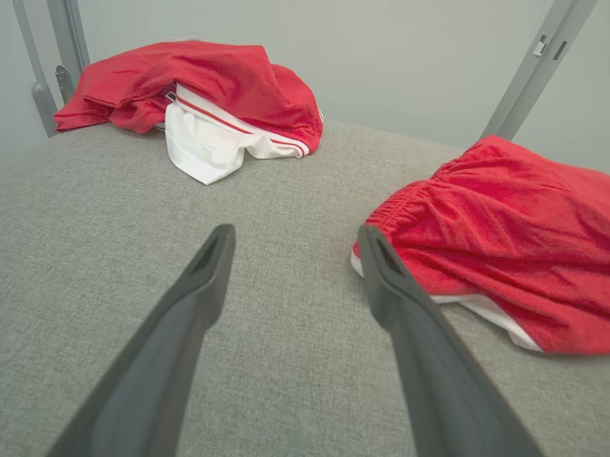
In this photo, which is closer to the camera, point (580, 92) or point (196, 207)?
point (196, 207)

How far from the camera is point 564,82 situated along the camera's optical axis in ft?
2.066

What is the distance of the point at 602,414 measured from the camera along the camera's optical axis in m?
0.181

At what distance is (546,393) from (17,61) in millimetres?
910

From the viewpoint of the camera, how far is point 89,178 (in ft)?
0.836

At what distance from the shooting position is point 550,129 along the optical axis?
2.274ft

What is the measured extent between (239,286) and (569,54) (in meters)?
0.779

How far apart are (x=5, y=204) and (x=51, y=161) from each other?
0.216 ft

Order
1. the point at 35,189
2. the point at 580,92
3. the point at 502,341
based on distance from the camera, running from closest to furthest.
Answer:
the point at 502,341 < the point at 35,189 < the point at 580,92

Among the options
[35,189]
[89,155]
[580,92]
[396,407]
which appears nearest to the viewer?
[396,407]

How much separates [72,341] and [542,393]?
0.874ft

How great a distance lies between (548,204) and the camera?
19.2 cm

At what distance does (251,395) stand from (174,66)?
28.0cm

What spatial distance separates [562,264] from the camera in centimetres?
19.3

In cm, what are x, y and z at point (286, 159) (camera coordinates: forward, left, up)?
(31.4, 1.9, 7.0)

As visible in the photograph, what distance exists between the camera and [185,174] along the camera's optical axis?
272 mm

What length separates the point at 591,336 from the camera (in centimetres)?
19.0

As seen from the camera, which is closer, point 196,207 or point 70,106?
point 196,207

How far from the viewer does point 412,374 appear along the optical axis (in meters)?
0.070

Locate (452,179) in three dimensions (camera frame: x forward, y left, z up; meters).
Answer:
(0.220, -0.102, 0.034)

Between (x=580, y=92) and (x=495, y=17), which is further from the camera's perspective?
(x=580, y=92)

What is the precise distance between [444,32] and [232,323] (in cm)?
67.5

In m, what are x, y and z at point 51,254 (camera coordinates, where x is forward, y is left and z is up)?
(0.194, 0.168, -0.018)
